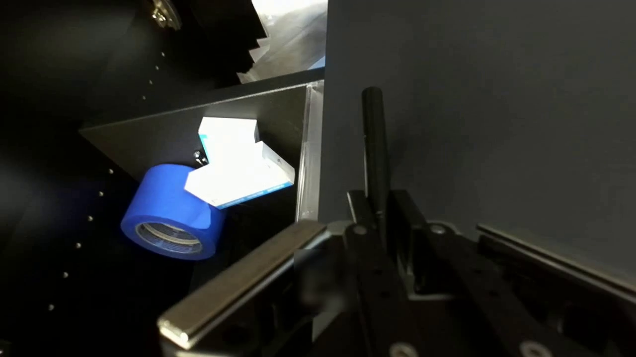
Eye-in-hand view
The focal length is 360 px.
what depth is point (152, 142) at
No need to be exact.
396 millimeters
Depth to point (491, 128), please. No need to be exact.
205 millimeters
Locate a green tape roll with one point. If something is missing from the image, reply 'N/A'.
N/A
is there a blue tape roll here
yes
